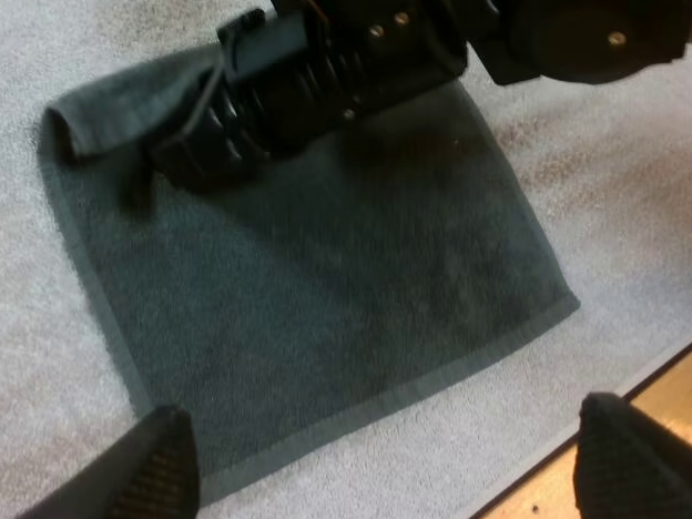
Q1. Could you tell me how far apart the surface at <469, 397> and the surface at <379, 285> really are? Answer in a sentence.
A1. The real-world distance between the surface at <469, 397> and the surface at <379, 285> is approximately 88 mm.

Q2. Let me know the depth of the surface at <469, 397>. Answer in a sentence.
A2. The surface at <469, 397> lies at roughly 413 mm from the camera.

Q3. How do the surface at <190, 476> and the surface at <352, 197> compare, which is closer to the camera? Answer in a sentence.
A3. Weighing the surface at <190, 476> against the surface at <352, 197> for camera distance, the nearer is the surface at <190, 476>.

